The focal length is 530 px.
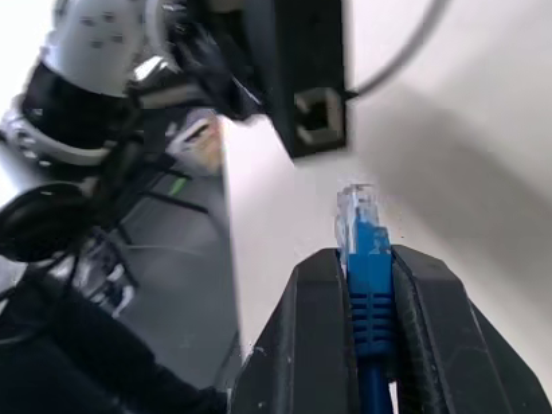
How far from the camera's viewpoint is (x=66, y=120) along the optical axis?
12.30 inches

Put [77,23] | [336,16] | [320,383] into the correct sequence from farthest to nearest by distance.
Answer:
[77,23] > [336,16] > [320,383]

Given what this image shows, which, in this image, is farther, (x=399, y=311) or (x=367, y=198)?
(x=367, y=198)

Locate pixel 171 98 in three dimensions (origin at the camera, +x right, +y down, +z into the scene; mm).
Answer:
(-60, -63, 312)

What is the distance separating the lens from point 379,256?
0.088 meters

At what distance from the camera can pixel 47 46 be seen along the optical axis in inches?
11.63

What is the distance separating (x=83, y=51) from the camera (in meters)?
0.287

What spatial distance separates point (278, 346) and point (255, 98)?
0.119 metres

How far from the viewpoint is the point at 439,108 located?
0.311m

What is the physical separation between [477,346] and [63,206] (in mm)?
300

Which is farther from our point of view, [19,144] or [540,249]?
[19,144]

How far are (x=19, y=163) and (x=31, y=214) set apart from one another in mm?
33

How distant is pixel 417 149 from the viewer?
0.303m

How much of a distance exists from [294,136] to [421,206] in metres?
0.139

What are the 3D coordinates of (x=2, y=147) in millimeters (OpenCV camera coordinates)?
(-166, -36, 331)

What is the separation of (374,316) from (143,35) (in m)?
0.251

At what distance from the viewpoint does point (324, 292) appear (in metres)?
0.076

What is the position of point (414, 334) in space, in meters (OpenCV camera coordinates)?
(0.018, 0.017, 0.068)

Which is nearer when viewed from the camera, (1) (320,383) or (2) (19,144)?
(1) (320,383)

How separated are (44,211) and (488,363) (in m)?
0.303

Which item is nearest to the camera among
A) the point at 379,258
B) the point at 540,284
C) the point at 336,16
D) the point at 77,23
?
the point at 379,258

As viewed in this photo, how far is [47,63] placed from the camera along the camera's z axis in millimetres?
300

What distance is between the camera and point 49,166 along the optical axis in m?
0.324
